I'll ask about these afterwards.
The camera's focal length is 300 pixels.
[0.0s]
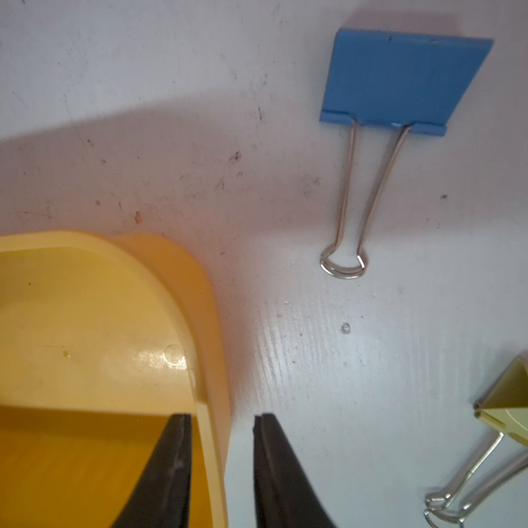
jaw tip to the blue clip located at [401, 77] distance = 13.6cm.
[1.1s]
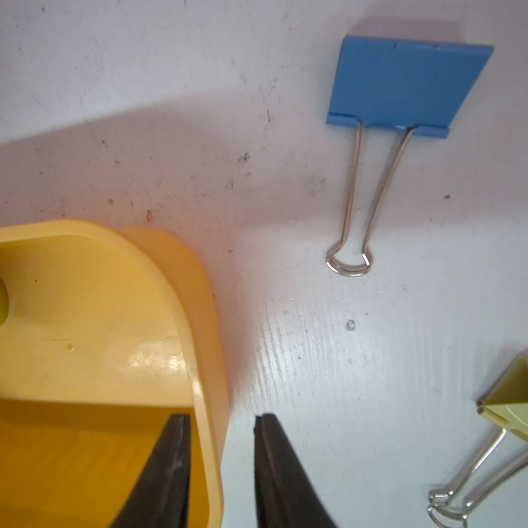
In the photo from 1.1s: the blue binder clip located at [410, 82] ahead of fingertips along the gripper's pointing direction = 7.5cm.
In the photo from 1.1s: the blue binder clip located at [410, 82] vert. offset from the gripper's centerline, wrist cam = 9.6cm up.
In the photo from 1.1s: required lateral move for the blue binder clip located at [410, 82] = Right.
